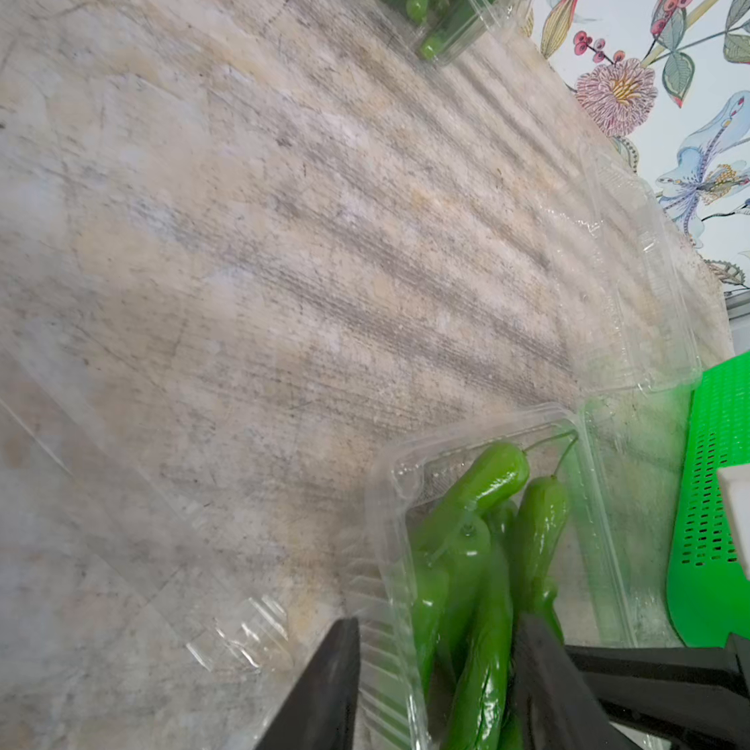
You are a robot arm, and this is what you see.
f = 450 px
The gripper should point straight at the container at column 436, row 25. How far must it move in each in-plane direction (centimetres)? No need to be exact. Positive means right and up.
(0, 15)
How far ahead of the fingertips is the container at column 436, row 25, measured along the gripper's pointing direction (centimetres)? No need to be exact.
29
